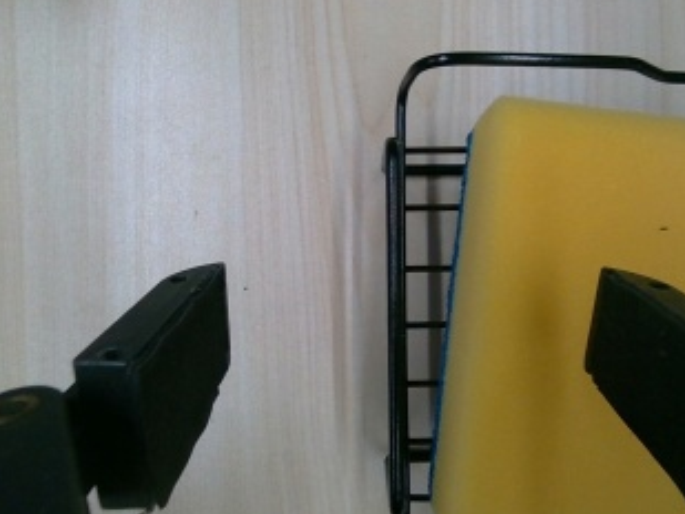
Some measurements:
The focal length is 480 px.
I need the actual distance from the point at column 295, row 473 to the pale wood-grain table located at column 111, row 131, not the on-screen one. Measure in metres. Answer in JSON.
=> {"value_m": 0.145}
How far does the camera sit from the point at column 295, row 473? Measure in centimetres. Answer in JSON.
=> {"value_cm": 18.2}
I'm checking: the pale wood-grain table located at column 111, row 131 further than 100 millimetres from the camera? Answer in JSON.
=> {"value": true}
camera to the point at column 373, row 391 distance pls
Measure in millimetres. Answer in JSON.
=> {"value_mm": 181}
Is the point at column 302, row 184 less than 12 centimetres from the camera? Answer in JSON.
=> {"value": false}
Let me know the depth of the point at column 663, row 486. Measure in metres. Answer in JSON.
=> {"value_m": 0.111}
